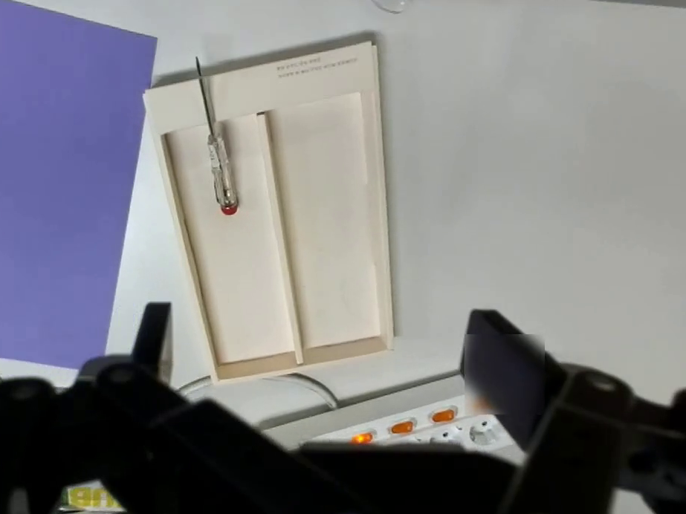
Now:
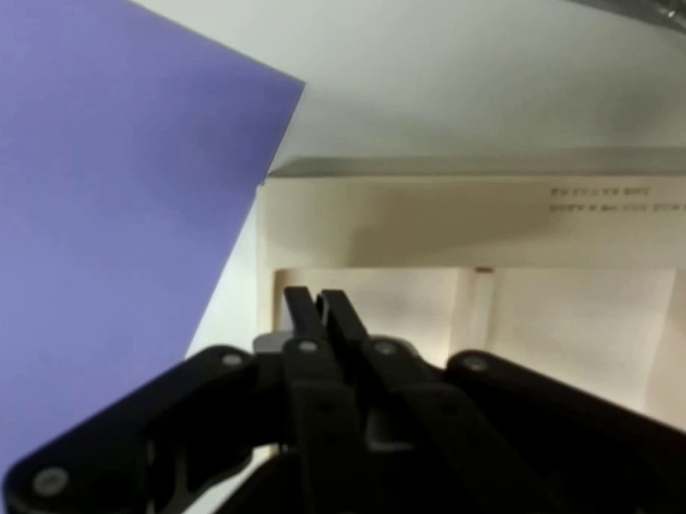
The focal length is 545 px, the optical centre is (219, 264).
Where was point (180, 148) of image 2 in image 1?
[103, 84]
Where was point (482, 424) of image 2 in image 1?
on the gripper
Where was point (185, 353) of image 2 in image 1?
[132, 194]
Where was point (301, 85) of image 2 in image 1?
[155, 39]
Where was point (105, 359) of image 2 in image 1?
[91, 207]
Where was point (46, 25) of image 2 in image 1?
[21, 34]
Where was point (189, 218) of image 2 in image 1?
[116, 120]
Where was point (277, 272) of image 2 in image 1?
[162, 135]
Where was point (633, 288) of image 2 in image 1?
[344, 109]
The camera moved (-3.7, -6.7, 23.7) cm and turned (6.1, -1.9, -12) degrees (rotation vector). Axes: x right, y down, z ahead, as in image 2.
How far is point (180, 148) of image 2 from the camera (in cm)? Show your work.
Same point in image 1: (103, 84)
Lens distortion: small
With the camera's turn undone = (103, 84) rotated by (-6.1, 1.9, 12) degrees = (157, 129)
Disparity in x = 157 − 180 = -23 px
Pixels from centre = 157 − 219 = -62 px
Depth = (focal length × move right − pixels from centre × move ahead) / disparity = (545 × (-3.7) − (-62) × 23.7) / (-23) = (-2016.5 − (-1469.4)) / (-23) = -547.1 / (-23) = 23.8 cm
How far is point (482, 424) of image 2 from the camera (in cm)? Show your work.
Same point in image 1: it moves with the camera, so can't triangulate
Depth by eye ≈ 9.3 cm
